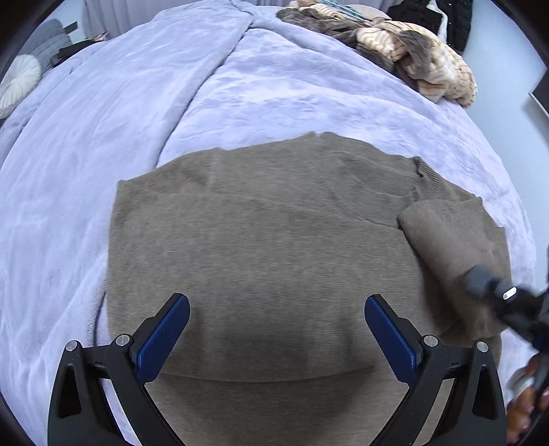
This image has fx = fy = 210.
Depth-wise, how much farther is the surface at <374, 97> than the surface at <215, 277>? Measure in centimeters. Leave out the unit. 10.8
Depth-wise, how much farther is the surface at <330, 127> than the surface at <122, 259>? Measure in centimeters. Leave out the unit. 7.2
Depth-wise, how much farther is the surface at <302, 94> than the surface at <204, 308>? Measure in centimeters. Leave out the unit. 8.7
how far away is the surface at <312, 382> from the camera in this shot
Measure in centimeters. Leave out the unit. 12.0
